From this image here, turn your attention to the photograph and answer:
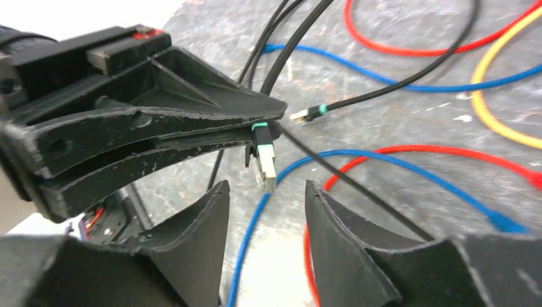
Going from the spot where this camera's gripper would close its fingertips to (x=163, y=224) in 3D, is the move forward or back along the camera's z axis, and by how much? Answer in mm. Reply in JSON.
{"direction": "back", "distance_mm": 60}

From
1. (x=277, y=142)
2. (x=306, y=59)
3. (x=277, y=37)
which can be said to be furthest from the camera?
(x=277, y=37)

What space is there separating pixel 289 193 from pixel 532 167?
21.8cm

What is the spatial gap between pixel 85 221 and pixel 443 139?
1.799ft

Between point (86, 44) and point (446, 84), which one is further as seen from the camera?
point (446, 84)

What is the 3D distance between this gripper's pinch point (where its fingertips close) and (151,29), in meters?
0.113

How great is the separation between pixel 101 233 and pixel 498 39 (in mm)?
578

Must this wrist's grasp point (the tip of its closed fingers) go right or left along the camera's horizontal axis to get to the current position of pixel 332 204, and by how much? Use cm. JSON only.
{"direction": "right", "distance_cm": 2.5}

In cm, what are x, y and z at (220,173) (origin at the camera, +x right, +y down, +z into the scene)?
(-6.9, 2.6, 38.3)

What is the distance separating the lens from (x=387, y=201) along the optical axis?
0.881 ft

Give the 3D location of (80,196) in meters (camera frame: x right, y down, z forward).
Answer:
(-0.087, 0.019, 0.126)

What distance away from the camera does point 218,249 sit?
0.113m

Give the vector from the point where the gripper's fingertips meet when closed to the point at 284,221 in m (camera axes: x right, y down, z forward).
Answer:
(0.018, 0.059, 0.162)

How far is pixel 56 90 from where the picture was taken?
123 mm

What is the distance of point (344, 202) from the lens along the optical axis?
0.946 ft

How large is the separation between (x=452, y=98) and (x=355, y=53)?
0.127m

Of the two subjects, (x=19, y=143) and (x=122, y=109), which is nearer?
(x=19, y=143)

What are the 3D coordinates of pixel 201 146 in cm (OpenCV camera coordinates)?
(-3.7, -0.5, 15.2)

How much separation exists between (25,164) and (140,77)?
0.066m

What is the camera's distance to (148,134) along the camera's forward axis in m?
0.134

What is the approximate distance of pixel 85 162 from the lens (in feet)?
0.412

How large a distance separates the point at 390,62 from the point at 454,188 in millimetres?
161

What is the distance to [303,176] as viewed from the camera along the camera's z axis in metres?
0.321

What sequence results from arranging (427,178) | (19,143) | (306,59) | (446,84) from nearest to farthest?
(19,143) → (427,178) → (446,84) → (306,59)

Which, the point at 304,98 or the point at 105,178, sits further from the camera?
the point at 304,98

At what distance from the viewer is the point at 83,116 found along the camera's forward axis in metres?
0.111

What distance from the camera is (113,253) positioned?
0.042 m
